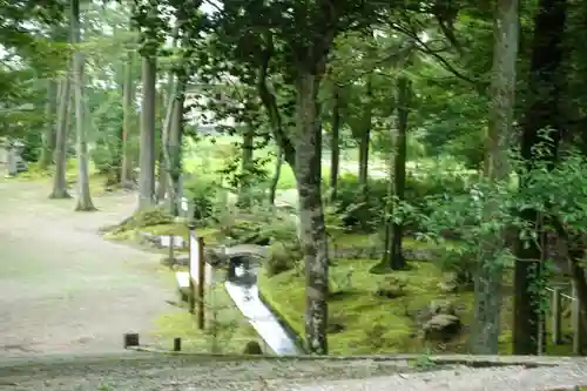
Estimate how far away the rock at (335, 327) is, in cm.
1193.0
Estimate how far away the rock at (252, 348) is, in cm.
946.9
